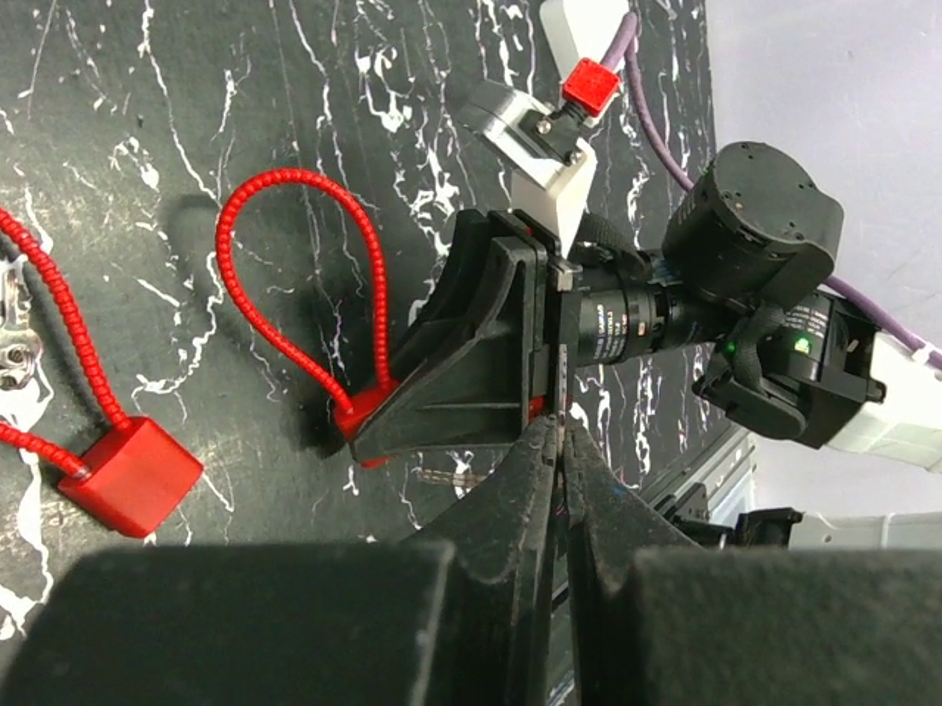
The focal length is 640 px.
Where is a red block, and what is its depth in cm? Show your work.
Position in the image: (136, 486)
Edge pixels: (95, 445), (170, 511)
Span in pixels = sqrt((170 - 95)^2 + (511 - 445)^2) = 100 px
True span ≈ 3.4 cm
Depth = focal length * true span / span in pixels = 640 * 3.4 / 100 = 21.8 cm
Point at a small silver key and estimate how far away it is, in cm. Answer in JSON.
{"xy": [13, 344], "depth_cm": 20.8}
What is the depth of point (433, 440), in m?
0.302
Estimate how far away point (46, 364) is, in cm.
21.5
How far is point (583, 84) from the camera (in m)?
0.253
